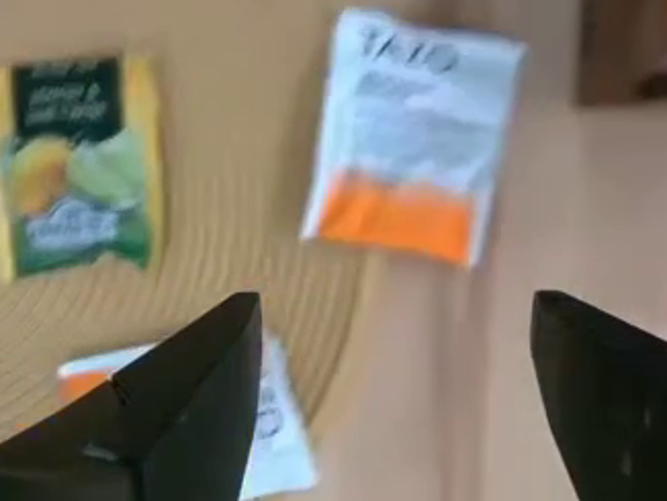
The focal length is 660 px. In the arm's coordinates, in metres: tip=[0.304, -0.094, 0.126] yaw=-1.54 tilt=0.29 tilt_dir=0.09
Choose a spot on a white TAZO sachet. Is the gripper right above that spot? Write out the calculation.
White TAZO sachet: at (422, 82)
Spot straight below the gripper: (385, 245)
Offset right in the picture ≈ 0.013 m
Offset up in the picture ≈ 0.058 m
Picture right, in the arm's axes = (cos(yaw), sin(yaw)) = (cos(-1.54), sin(-1.54)) = (0.031, -1.000)
Picture up, in the arm's axes = (-sin(yaw), cos(yaw)) = (1.000, 0.031)
Move = offset right × picture right + offset up × picture up = 0.013 × (0.031, -1.000) + 0.058 × (1.000, 0.031) = (0.058, -0.011) m
Target = tip + move = (0.304, -0.094) + (0.058, -0.011) = (0.362, -0.105) m
Length of the move = √(0.058² + (-0.011)²) = 0.059 m
Lined up (within 0.02 m)? 0.059 ≥ 0.02, so no
